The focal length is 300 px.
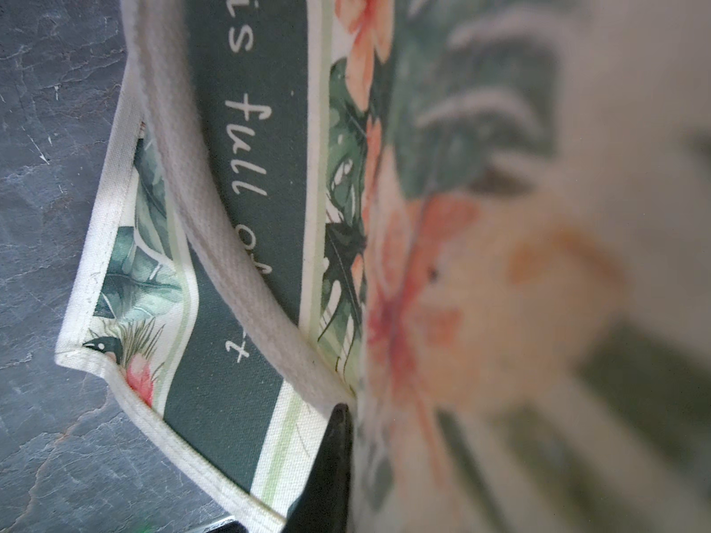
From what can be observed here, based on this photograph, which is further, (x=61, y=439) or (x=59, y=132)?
(x=61, y=439)

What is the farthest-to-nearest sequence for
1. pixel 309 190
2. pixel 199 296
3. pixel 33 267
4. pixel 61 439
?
pixel 61 439 → pixel 33 267 → pixel 199 296 → pixel 309 190

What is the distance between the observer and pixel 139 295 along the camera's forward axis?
203 millimetres

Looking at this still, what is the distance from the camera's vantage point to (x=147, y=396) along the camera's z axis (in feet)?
0.623

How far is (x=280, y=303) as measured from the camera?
126 millimetres

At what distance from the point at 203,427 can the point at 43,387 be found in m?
0.173

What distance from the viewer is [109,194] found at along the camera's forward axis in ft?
0.705

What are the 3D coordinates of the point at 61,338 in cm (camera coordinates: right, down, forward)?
(-21.6, 5.0, 22.8)

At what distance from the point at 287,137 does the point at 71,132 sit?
0.693 ft

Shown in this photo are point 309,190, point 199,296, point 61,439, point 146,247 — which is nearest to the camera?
point 309,190

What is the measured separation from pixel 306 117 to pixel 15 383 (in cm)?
30.1

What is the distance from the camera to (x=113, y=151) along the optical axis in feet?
0.703

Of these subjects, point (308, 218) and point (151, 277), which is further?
point (151, 277)

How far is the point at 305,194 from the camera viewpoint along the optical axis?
0.364 feet

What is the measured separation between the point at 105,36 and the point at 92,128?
0.060m

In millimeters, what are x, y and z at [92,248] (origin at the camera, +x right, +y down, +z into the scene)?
(-189, -12, 221)

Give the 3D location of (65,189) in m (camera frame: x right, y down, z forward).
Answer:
(-0.208, -0.052, 0.220)

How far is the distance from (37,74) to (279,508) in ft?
0.971

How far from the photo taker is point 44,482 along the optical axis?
0.251m

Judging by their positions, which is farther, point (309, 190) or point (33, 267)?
point (33, 267)

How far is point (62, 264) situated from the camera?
0.748 feet

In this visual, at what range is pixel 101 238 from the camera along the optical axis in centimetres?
21.7
